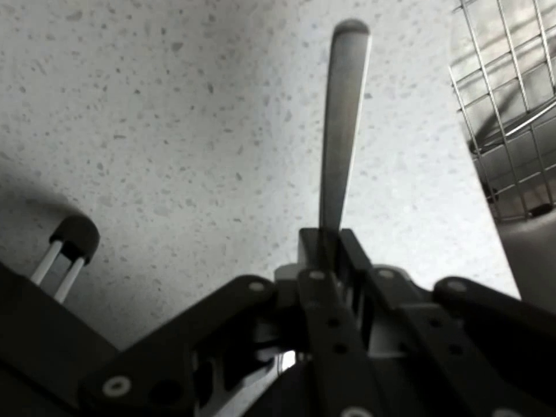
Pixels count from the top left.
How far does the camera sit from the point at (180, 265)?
roughly 8.3 in
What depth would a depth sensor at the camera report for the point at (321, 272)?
roughly 5.1 in
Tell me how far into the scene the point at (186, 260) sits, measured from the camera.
roughly 8.3 in
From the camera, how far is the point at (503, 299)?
roughly 4.7 in
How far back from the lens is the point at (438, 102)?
roughly 7.1 in
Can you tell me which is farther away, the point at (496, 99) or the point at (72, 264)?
the point at (496, 99)
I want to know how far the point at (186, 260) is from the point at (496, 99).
roughly 14.2 in
